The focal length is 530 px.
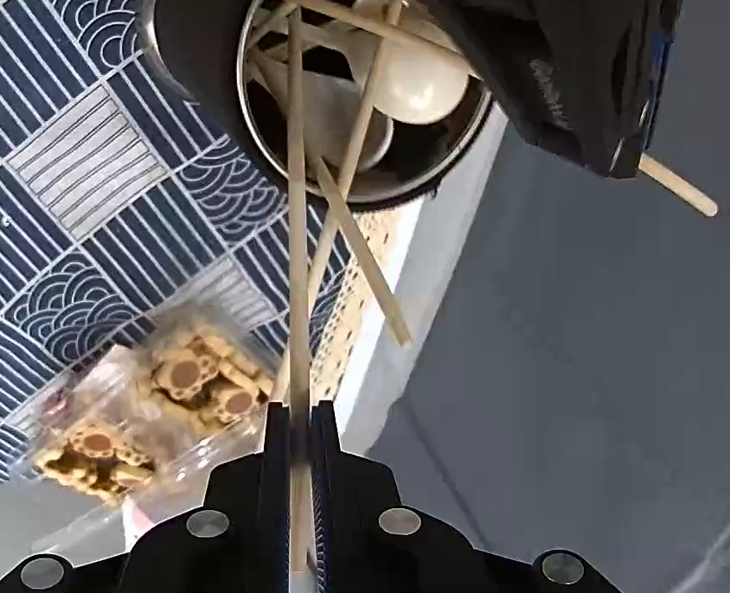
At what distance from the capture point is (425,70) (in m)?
0.183

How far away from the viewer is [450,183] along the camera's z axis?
0.418m

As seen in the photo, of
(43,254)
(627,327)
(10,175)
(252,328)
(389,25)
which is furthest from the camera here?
(252,328)

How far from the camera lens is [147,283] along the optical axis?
0.333 metres

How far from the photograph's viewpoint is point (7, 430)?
13.35 inches

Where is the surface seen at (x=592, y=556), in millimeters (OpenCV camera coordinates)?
(165, 179, 317)

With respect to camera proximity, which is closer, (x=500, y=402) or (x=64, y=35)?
(x=64, y=35)

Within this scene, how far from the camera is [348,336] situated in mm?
456

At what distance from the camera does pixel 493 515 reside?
0.404 meters

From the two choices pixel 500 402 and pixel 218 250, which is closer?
pixel 218 250

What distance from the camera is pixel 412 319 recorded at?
47.8 centimetres

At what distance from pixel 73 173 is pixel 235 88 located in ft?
0.602

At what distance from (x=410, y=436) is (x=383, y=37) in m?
0.399

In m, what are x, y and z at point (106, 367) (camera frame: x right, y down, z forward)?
(-0.169, 0.048, 0.320)

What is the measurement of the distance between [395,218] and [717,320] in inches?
9.68

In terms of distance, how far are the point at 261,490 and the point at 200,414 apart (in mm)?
313

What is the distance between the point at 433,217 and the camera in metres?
0.431

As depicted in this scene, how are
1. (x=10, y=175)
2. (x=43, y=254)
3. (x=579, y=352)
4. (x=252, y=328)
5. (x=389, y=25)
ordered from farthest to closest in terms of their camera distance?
(x=252, y=328), (x=579, y=352), (x=43, y=254), (x=10, y=175), (x=389, y=25)

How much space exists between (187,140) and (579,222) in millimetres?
260

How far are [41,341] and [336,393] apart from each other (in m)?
0.270

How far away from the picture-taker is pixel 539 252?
1.229 ft

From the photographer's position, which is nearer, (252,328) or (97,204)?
(97,204)

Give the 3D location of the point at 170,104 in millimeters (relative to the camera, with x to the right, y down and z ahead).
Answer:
(-109, -111, 277)
